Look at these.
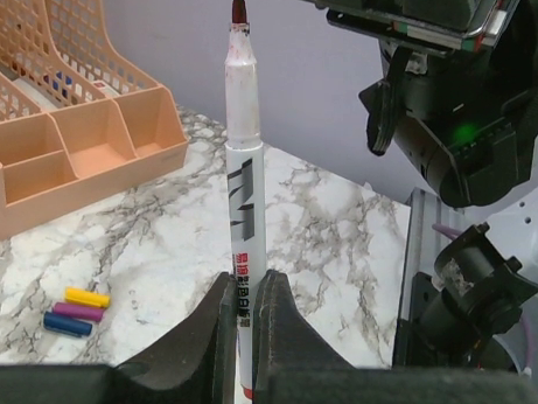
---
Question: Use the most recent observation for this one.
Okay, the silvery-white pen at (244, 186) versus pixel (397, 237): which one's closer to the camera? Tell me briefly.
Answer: The silvery-white pen at (244, 186), I think.

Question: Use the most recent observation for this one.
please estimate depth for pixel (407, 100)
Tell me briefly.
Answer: Looks like 259mm.

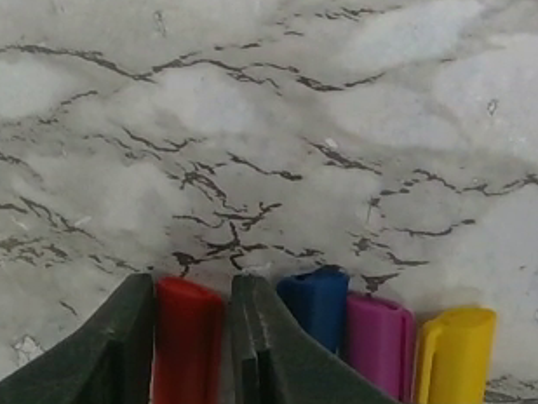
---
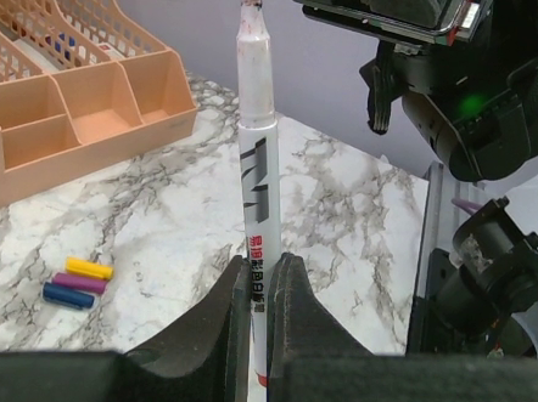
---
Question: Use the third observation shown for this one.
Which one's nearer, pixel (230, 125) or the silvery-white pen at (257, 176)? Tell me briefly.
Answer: The silvery-white pen at (257, 176) is closer to the camera.

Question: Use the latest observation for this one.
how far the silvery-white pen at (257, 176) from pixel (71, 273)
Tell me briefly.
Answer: My estimate is 352mm.

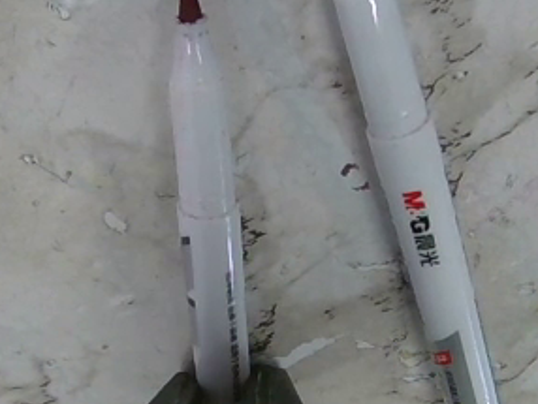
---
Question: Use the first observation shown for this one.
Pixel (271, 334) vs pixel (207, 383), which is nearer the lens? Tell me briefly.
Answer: Looks like pixel (207, 383).

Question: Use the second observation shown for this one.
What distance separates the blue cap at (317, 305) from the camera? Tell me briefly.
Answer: 143mm from the camera.

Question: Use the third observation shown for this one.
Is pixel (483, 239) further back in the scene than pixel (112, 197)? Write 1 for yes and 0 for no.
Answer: 0

